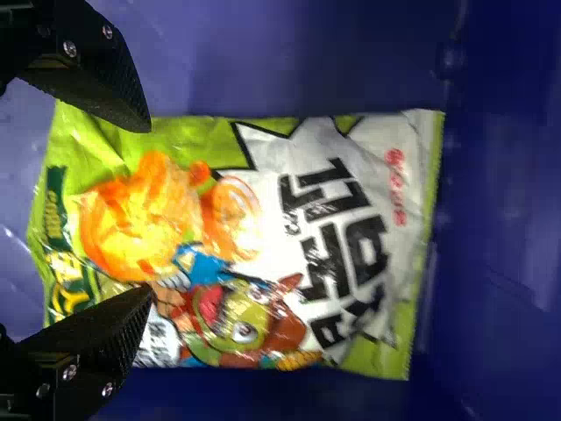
Which is nearer to us in this shot, the surface at (x=259, y=399) or the surface at (x=527, y=35)? -> surface at (x=527, y=35)
Camera distance of the surface at (x=341, y=372) (meters)? Number only. -> 0.225
How far into the scene is the surface at (x=222, y=246), counting from the camera (meters)? Number only. -> 0.176
Can you estimate how far the surface at (x=341, y=372) is from the surface at (x=259, y=399) (meters)? Number only. -> 0.058
Depth of the surface at (x=326, y=298) from the viewer (meters)? Number only. -> 0.186
Tell me how far into the scene the surface at (x=166, y=321) sits, measured from the camera. Answer in meters. Number only. -> 0.184
